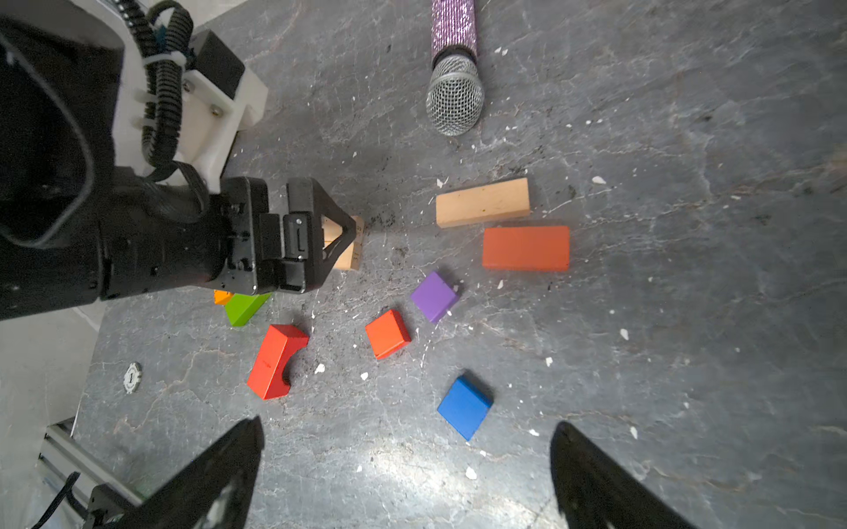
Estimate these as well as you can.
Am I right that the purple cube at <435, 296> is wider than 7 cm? no
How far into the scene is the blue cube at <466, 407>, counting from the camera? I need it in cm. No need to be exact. 22
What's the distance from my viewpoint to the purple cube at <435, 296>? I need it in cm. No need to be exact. 24
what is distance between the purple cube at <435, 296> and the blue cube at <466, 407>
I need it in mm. 80
